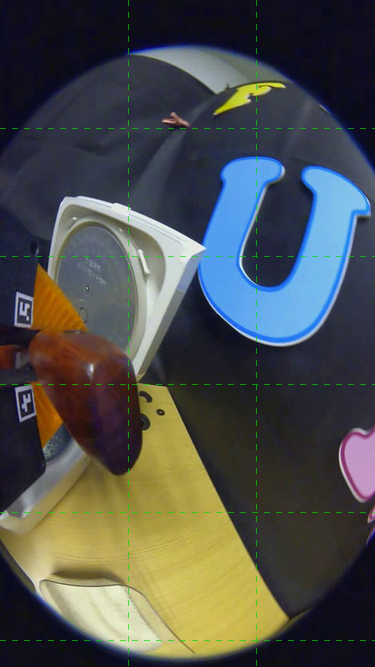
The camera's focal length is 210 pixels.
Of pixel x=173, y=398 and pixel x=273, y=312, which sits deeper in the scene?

I think pixel x=173, y=398.

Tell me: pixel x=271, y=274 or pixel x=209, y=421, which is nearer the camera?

pixel x=271, y=274

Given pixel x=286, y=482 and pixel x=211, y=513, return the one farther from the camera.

pixel x=211, y=513

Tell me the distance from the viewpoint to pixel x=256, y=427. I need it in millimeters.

Depth: 268 millimetres.

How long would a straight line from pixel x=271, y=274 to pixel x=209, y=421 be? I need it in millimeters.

Estimated: 286 millimetres.

